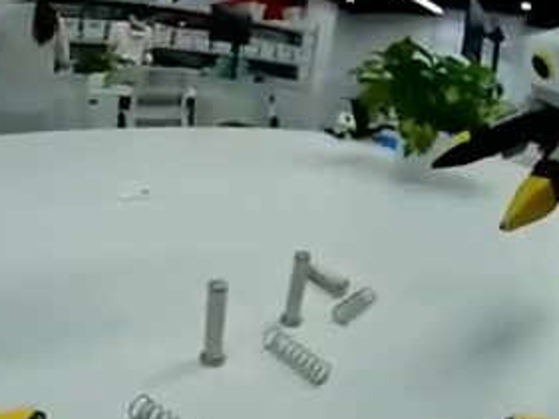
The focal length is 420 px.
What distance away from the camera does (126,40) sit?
12.709 ft

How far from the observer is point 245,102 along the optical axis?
112.72 inches

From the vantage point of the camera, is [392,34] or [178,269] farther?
[392,34]

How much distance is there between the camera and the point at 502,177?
1.34 metres

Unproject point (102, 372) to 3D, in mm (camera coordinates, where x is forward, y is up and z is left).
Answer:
(232, -100, 110)

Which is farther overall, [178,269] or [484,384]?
[178,269]

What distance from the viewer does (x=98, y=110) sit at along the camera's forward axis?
8.705ft

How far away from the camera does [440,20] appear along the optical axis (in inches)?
215.62

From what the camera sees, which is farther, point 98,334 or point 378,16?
point 378,16

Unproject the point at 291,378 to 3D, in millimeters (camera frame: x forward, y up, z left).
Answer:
(258, -110, -8)

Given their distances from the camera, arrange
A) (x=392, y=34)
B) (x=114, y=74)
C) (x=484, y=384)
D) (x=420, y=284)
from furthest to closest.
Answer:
(x=392, y=34)
(x=114, y=74)
(x=420, y=284)
(x=484, y=384)

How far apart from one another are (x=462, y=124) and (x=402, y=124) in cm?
14.1

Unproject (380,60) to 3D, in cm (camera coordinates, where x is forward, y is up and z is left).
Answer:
(96.0, 36.4, -24.5)

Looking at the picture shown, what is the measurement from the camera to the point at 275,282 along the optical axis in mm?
385

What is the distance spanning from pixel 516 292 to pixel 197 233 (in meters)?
0.38

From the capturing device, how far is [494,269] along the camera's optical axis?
493 mm

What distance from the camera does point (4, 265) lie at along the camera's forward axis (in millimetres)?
330

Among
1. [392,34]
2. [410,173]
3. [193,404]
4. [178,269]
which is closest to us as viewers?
[193,404]

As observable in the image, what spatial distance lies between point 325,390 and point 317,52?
6539 mm

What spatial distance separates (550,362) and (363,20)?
662.2 cm

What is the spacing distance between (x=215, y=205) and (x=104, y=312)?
0.986 feet

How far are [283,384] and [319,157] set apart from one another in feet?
2.81

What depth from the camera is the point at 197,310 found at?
320 millimetres
